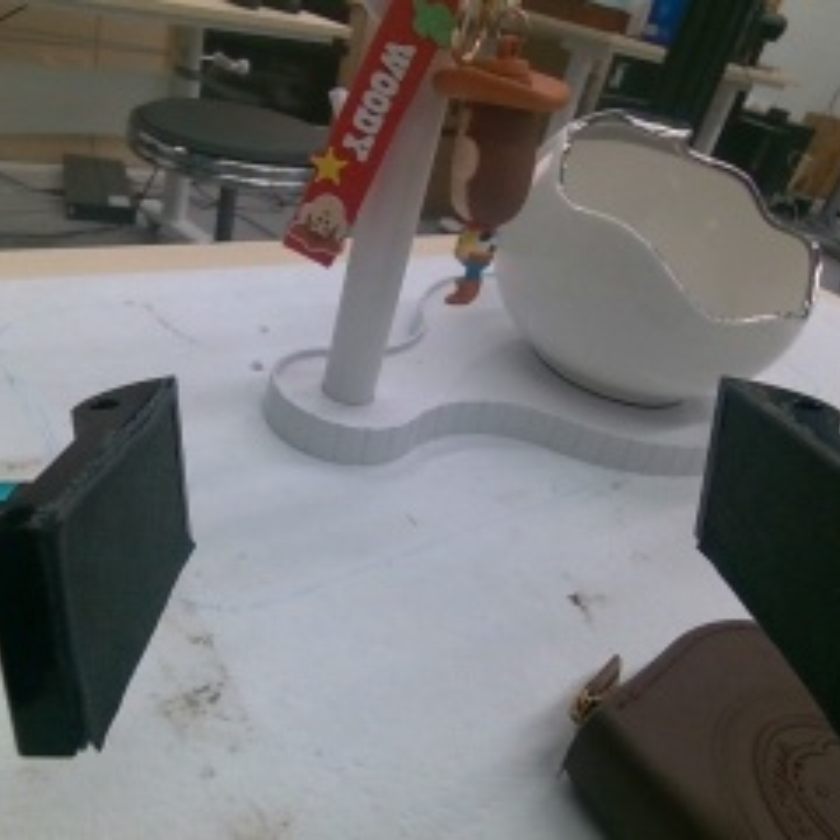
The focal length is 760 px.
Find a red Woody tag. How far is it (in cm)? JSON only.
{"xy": [344, 155], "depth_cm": 21.2}
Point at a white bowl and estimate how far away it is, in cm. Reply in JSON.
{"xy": [652, 271], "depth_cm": 27.4}
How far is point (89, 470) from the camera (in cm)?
7.6
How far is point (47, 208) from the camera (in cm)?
199.0
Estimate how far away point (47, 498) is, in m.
0.07
